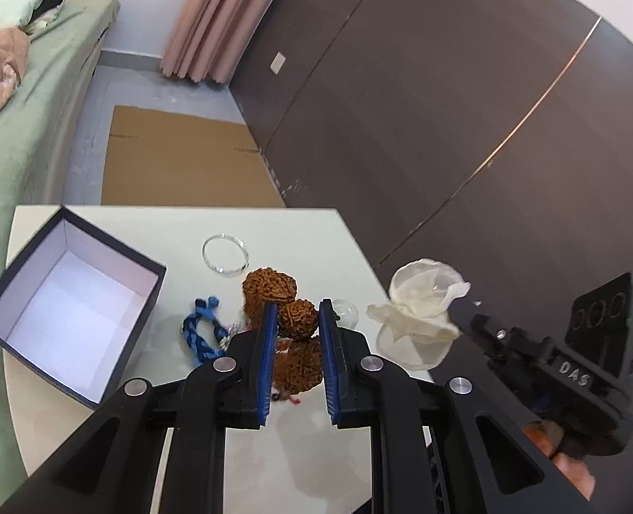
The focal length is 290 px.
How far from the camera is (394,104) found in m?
0.76

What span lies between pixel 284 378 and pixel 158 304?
169mm

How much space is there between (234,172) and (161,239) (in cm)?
91.1

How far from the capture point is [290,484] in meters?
0.20

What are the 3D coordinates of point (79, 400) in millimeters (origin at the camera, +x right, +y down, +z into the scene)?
(-154, 101, 130)

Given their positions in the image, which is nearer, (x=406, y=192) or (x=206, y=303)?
(x=206, y=303)

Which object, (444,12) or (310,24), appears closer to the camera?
(444,12)

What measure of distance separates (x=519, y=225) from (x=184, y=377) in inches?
26.75

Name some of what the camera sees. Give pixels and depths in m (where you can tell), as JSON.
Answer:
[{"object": "clear bangle", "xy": [225, 254]}, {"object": "dark wardrobe", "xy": [438, 97], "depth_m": 0.653}, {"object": "blue braided bracelet", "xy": [200, 335]}, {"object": "white table", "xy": [296, 230], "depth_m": 0.392}]

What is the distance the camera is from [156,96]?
3.680 ft

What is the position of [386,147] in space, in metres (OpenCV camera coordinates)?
(0.208, -0.315, 0.797)

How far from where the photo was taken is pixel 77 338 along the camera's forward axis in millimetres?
167

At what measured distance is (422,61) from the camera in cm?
66.5

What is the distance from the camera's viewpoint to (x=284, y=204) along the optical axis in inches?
45.38

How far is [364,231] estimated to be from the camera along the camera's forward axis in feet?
2.89

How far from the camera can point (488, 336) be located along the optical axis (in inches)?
6.14

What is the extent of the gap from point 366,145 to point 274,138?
0.51 m

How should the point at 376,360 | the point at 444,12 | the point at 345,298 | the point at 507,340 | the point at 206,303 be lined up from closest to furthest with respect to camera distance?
the point at 376,360 → the point at 507,340 → the point at 206,303 → the point at 345,298 → the point at 444,12
